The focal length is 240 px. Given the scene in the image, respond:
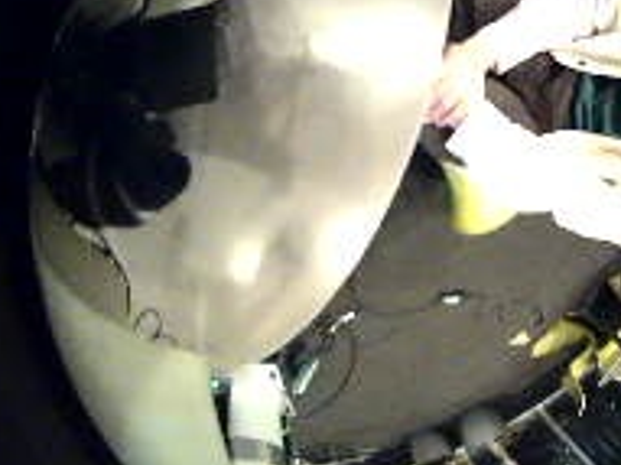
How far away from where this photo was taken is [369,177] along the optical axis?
22.1cm

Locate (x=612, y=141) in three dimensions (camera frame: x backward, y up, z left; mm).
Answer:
(-142, 126, -414)

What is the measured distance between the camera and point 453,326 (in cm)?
137.8

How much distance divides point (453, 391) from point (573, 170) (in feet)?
7.856

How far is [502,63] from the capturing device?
24.0 centimetres

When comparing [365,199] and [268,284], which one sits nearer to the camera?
[365,199]

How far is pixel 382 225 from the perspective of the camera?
1058 millimetres

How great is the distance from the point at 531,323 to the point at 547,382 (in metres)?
1.901

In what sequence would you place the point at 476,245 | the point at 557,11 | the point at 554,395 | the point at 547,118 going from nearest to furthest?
1. the point at 557,11
2. the point at 547,118
3. the point at 476,245
4. the point at 554,395

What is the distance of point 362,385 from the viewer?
1.677 m

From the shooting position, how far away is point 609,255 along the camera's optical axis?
105.5 centimetres

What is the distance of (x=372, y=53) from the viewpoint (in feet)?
0.565

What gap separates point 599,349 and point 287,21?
3484 mm

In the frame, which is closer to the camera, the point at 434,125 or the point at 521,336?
the point at 434,125

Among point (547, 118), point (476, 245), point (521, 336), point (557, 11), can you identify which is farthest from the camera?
point (521, 336)

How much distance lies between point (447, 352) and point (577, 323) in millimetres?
1475

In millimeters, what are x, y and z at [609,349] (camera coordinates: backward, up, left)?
(-1180, -1611, -2819)

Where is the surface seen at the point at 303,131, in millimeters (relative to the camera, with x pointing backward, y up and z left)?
(-209, 81, 10)

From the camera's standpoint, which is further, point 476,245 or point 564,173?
point 476,245

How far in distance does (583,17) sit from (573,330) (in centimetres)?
257.0

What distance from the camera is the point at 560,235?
1.006 m

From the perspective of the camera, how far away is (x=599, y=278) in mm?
1193

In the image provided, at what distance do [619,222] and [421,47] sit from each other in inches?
15.21
